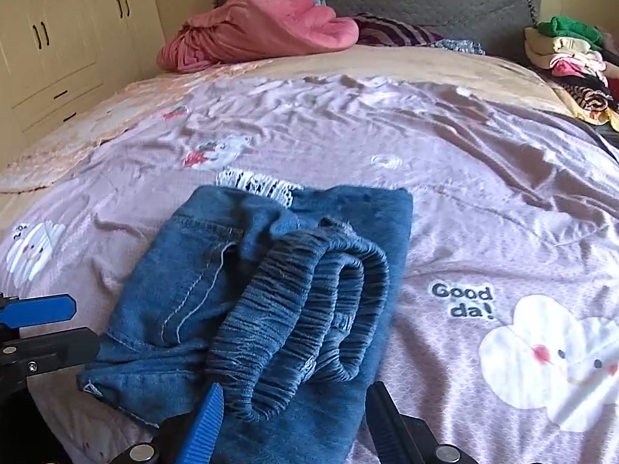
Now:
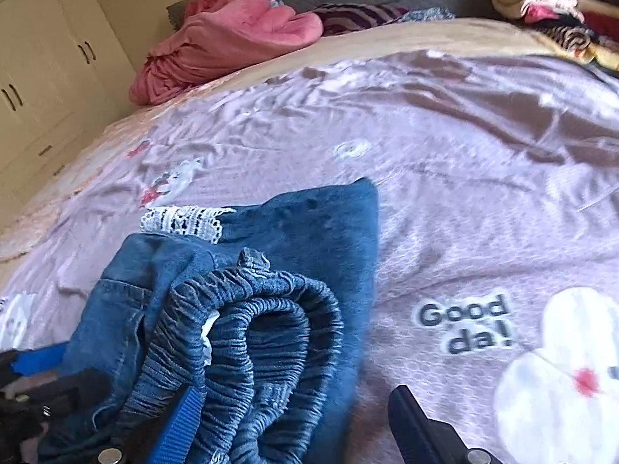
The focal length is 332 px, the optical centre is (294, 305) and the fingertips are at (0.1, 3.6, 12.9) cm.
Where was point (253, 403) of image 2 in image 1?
[331, 324]
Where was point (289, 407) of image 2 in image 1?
[351, 331]
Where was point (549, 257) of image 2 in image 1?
[525, 270]
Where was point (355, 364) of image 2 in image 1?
[390, 312]
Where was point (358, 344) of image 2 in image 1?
[393, 299]
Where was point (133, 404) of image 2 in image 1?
[231, 321]
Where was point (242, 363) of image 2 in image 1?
[332, 293]
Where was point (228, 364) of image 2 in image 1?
[322, 293]
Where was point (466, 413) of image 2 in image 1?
[461, 353]
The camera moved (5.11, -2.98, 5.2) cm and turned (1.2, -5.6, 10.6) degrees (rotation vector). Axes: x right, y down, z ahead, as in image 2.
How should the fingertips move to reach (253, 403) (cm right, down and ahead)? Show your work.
In image 1: (331, 324)
Lens distortion: small
With the camera's turn undone = (331, 324) rotated by (-1.2, 5.6, -10.6) degrees = (368, 321)
Parallax in x = 368 - 253 = 115 px
Pixels from centre = 368 - 294 = 74 px
Depth = (focal length × move right - pixels from centre × move ahead) / parallax = (332 × 5.11 - 74 × 5.2) / 115 = (1696.52 - 384.8) / 115 = 1311.72 / 115 = 11.4 cm
Right of the camera = (x - centre x) × depth / focal length = (253 - 294) × 11.4 / 332 = -1.4 cm
Down from the camera = (y - centre y) × depth / focal length = (403 - 305) × 11.4 / 332 = 3.4 cm
Offset = (right, down, depth) - fingertips = (-1.4, 3.4, 11.4) - (0.1, 3.6, 12.9) = (-1.5, -0.2, -1.5) cm
Between the fingers? yes
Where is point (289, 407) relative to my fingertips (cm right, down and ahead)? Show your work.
In image 1: (351, 331)
Lens distortion: small
With the camera's turn undone = (351, 331) rotated by (-1.2, 5.6, -10.6) degrees = (390, 324)
Parallax in x = 390 - 289 = 101 px
Pixels from centre = 390 - 294 = 96 px
Depth = (focal length × move right - pixels from centre × move ahead) / parallax = (332 × 5.11 - 96 × 5.2) / 101 = (1696.52 - 499.2) / 101 = 1197.32 / 101 = 11.9 cm
Right of the camera = (x - centre x) × depth / focal length = (289 - 294) × 11.9 / 332 = -0.2 cm
Down from the camera = (y - centre y) × depth / focal length = (407 - 305) × 11.9 / 332 = 3.7 cm
Offset = (right, down, depth) - fingertips = (-0.2, 3.7, 11.9) - (0.1, 3.6, 12.9) = (-0.3, 0.1, -1.0) cm
Between the fingers? yes
